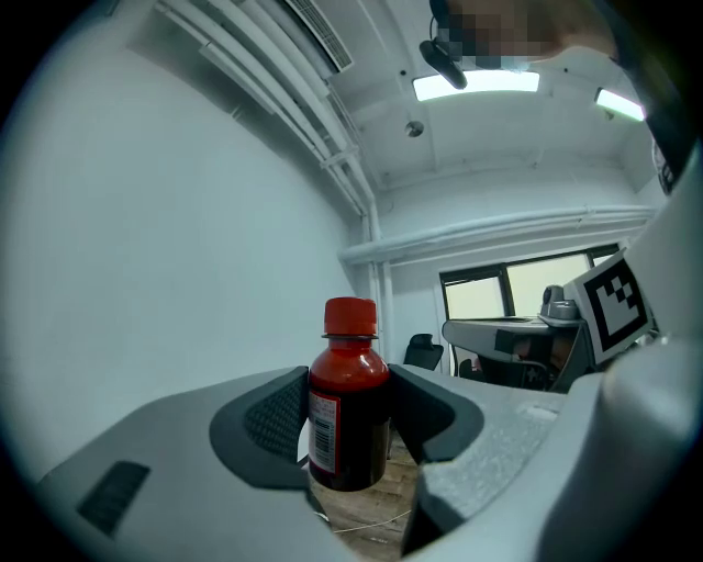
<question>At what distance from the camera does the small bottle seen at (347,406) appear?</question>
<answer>0.09 meters</answer>
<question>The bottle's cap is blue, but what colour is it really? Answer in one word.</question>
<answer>Red.</answer>
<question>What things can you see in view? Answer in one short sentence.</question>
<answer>I can see a small bottle, gripper jaws, a black-and-white square marker, a desk, a dark chair, windows, white pipes and ceiling lights.</answer>
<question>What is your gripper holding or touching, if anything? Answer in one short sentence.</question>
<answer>My gripper is holding a small bottle between its jaws.</answer>
